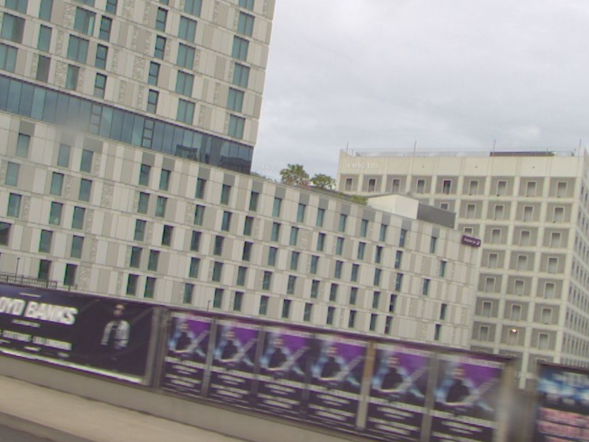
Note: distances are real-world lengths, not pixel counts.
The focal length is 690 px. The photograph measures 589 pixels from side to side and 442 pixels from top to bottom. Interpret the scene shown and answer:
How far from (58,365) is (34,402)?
70 cm

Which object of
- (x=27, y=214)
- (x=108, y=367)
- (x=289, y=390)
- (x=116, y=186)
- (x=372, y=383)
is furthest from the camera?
(x=116, y=186)

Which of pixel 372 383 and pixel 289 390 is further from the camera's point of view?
pixel 289 390

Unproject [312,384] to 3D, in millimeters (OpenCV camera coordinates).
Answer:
(163, 1510, 6550)

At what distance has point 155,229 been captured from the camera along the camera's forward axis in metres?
76.1

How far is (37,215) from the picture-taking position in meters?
69.6

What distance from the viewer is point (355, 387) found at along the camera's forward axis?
6332 mm

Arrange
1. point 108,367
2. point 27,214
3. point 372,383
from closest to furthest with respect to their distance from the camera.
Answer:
point 372,383 → point 108,367 → point 27,214

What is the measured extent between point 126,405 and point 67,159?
223 ft

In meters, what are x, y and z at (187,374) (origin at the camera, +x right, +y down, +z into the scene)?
(-1.16, 1.59, 7.33)

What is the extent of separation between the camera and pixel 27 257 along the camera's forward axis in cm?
6885

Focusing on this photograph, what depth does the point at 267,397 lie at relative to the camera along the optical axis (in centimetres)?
680

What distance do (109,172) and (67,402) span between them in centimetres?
6833

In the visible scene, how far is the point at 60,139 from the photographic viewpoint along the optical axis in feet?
234

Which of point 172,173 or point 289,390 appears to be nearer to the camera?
point 289,390

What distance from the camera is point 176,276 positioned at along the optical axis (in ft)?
253

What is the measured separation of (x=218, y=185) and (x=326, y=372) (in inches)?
2940

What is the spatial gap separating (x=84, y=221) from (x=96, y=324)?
2640 inches

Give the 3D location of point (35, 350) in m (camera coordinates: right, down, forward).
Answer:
(-3.29, 1.57, 8.61)

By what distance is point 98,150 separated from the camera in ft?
240

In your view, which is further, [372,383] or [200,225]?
[200,225]

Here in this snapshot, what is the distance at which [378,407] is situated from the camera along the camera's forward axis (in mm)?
6190

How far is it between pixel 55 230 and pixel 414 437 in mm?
69429
